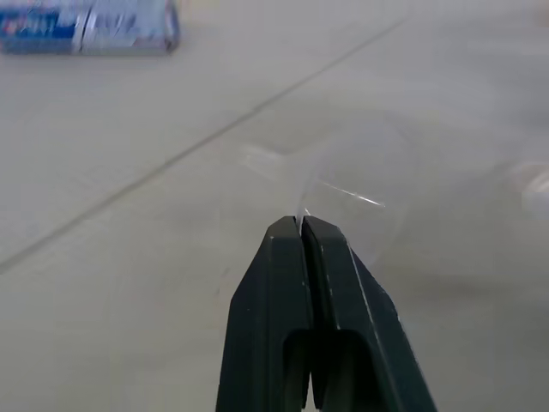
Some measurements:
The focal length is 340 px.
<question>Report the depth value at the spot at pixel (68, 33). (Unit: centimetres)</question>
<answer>26.4</answer>
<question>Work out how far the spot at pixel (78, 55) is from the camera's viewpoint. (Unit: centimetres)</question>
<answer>29.3</answer>
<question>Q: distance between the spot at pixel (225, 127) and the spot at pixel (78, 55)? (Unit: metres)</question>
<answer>0.174</answer>
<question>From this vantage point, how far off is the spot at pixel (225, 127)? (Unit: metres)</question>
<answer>0.227</answer>
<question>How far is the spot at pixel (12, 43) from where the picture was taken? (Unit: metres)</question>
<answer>0.265</answer>
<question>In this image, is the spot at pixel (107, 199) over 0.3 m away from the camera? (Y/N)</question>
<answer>N.</answer>
